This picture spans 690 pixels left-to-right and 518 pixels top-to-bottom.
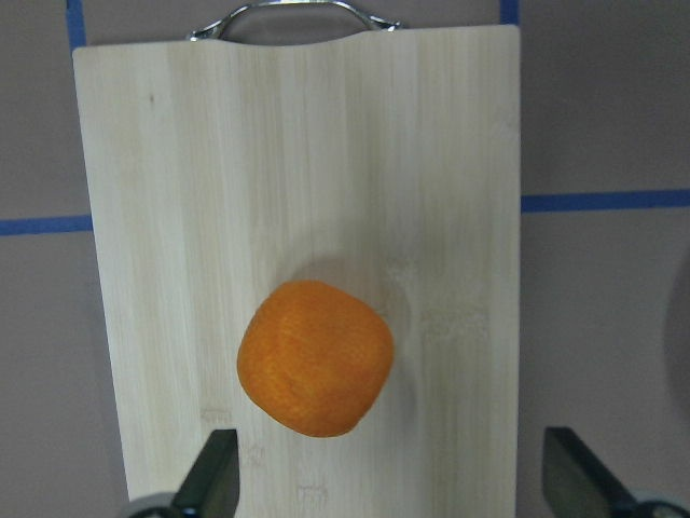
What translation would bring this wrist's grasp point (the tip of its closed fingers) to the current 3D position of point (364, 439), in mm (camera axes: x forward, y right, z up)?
(135, -2, -48)

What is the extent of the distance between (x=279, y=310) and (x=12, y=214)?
188 millimetres

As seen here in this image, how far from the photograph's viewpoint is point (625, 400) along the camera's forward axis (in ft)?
0.974

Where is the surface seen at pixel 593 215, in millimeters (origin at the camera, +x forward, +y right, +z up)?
(277, 136, 25)

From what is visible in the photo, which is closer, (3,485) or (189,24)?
(189,24)

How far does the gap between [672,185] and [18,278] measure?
382 millimetres

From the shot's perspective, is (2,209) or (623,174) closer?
(623,174)

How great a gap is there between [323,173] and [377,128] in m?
0.036

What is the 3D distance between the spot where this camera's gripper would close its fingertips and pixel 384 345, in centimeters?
7.7

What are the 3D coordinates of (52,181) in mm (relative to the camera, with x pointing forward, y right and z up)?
(290, -172, 46)

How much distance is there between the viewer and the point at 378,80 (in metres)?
0.258

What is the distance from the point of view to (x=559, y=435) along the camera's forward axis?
0.137 meters

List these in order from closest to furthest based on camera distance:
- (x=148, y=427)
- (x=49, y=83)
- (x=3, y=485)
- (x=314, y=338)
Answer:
(x=314, y=338)
(x=49, y=83)
(x=148, y=427)
(x=3, y=485)

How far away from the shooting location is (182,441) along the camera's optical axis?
30.3 centimetres

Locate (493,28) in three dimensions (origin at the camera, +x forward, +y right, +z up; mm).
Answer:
(255, 74, 119)

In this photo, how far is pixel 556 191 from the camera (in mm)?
276

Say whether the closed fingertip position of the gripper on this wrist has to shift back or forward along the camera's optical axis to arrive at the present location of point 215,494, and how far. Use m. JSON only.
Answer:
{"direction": "back", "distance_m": 0.038}

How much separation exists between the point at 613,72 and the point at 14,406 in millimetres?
408

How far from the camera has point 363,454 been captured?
29.7 cm

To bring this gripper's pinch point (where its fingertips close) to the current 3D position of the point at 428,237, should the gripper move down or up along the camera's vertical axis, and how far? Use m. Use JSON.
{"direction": "up", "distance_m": 0.070}

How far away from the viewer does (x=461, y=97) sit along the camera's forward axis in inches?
10.23

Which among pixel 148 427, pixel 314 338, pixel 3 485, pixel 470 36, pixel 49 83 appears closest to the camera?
pixel 314 338

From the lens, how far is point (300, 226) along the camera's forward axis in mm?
272

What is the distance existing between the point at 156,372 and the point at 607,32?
0.312 metres

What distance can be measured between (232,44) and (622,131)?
0.696 feet

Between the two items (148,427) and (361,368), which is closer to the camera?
(361,368)

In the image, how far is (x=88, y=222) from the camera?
0.958 ft
